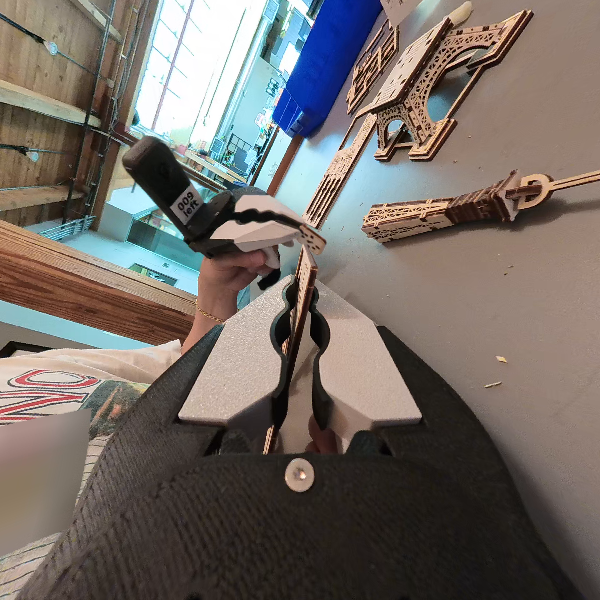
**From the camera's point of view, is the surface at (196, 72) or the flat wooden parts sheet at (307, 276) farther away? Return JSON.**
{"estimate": "surface at (196, 72)"}

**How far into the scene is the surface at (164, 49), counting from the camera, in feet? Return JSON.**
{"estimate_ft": 14.2}

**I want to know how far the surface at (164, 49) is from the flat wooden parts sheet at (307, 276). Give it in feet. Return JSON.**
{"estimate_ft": 21.2}

